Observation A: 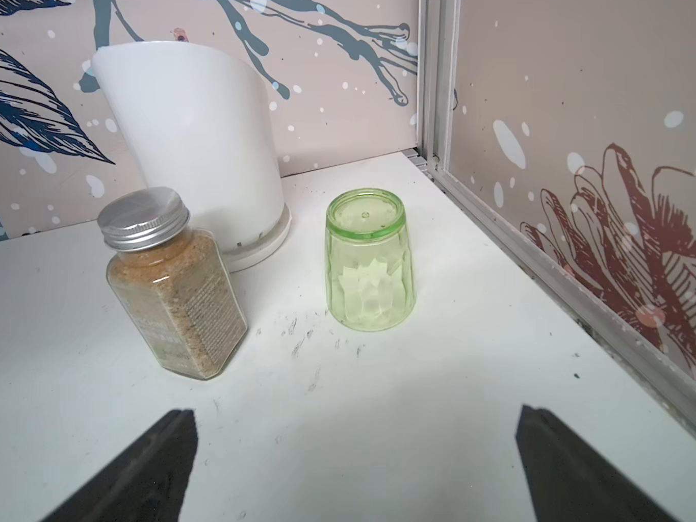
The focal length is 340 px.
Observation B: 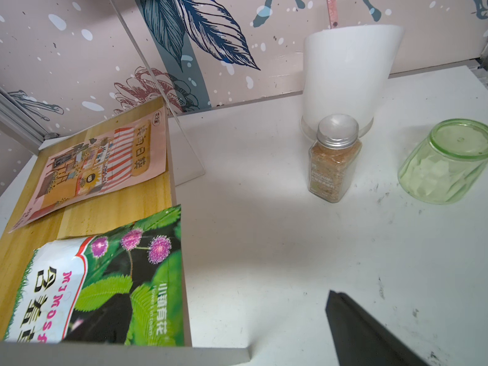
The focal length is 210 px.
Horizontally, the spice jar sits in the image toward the right.
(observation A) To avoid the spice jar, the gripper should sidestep right.
